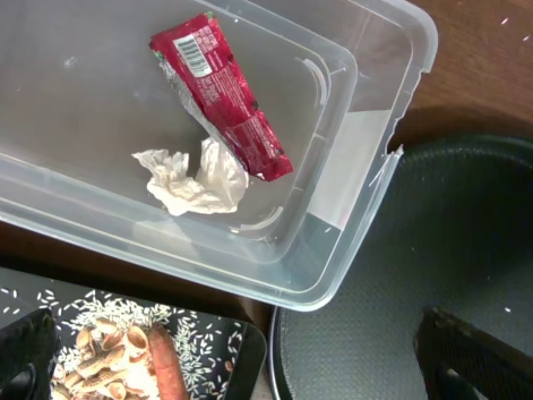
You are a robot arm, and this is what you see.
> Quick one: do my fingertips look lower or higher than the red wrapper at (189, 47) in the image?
lower
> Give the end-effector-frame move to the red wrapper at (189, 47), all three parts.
1.4 in left / 2.1 in up / 8.7 in forward
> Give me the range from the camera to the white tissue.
approximately 10.7 in
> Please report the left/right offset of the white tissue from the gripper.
0.9 in left
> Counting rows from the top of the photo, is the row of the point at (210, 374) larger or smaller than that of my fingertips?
larger
